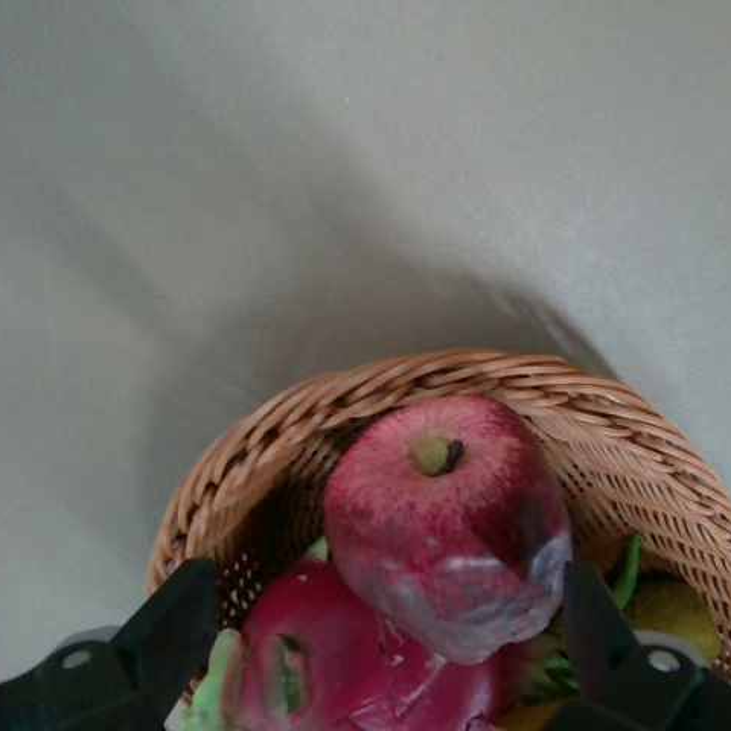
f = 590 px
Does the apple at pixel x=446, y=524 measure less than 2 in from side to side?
no
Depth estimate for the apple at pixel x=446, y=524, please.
16.0 cm
